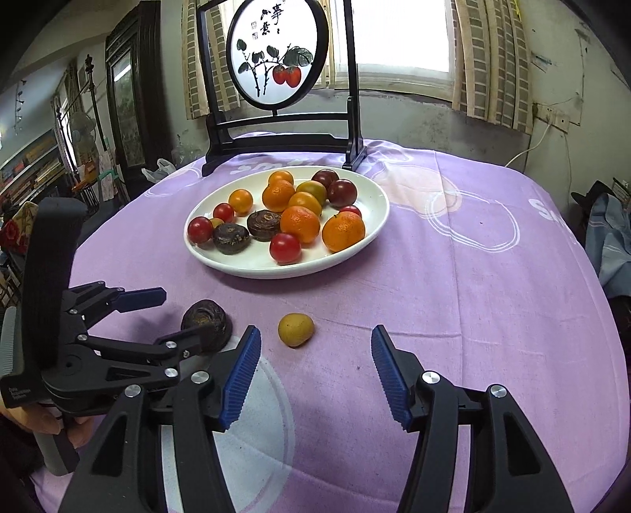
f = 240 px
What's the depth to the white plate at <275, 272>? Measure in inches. About 7.8 inches.
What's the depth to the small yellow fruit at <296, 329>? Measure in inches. About 6.9 inches.
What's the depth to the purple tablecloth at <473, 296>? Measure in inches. About 7.8 inches.
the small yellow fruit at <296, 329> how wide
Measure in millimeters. About 29 millimeters.
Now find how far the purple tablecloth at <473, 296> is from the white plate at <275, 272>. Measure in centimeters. About 18.6 centimeters.
